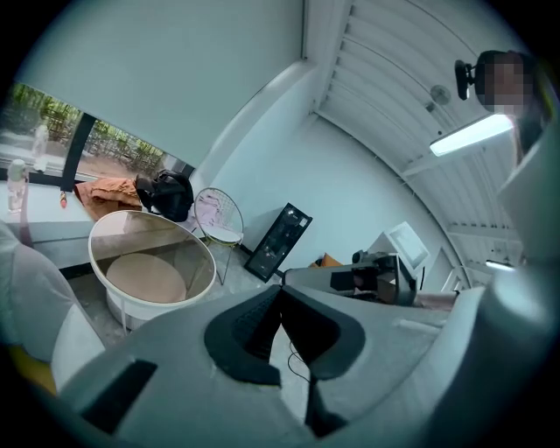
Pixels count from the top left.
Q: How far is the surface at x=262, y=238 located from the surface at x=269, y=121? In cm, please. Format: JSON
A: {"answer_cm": 165}
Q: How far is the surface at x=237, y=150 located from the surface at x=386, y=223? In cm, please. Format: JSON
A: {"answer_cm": 263}
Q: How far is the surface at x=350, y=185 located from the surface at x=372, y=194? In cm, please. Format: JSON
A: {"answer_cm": 46}
